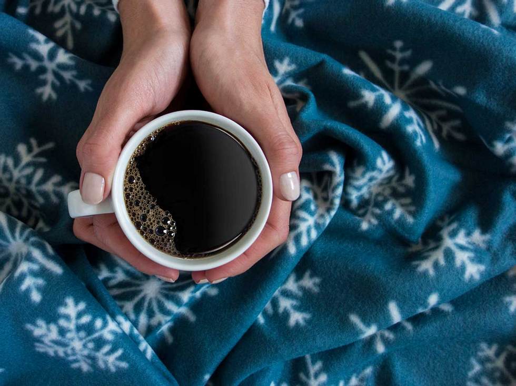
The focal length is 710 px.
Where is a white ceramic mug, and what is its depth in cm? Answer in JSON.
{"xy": [123, 214], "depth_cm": 42.5}
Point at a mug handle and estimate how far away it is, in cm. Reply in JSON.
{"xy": [87, 207], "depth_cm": 41.6}
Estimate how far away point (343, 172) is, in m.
0.518
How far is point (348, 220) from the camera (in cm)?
52.4
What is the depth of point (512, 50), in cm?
49.4
